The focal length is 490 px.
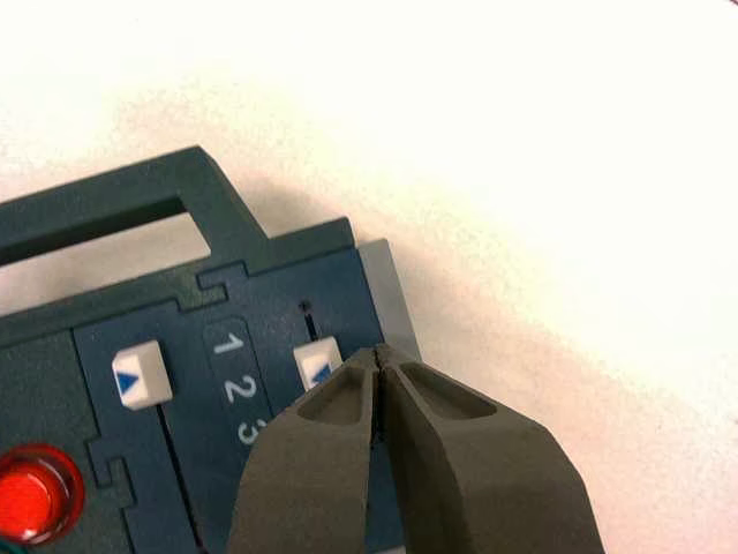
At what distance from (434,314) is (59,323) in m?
0.164

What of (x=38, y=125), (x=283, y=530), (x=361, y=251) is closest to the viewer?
(x=283, y=530)

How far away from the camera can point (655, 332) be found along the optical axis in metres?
0.254

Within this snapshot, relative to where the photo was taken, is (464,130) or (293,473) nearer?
(293,473)

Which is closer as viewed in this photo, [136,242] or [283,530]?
[283,530]

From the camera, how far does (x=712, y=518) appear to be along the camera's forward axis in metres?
0.256

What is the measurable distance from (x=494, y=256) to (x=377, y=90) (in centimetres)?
10.3

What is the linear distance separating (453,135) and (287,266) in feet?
0.432

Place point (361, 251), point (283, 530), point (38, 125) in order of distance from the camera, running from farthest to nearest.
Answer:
point (38, 125) → point (361, 251) → point (283, 530)

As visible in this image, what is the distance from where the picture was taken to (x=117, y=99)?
0.244 meters

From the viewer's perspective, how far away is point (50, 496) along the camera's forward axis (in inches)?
5.94

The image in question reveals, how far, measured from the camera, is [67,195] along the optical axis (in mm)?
159

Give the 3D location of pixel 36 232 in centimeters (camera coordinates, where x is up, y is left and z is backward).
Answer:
(1.5, 11.2, -15.9)

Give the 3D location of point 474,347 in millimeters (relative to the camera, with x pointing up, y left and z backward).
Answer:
(-36, -53, -251)

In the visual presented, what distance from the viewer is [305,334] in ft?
0.530

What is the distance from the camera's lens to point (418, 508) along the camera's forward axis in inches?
4.10

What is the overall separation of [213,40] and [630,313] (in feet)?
0.832

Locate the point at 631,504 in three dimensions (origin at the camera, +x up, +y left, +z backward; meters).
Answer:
(-0.116, -0.133, -0.254)

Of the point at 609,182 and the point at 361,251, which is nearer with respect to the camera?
the point at 361,251

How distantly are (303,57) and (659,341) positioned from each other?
231 mm

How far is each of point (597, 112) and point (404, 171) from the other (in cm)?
10.3

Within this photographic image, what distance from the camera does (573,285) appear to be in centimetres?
25.2

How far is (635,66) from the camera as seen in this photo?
252 millimetres
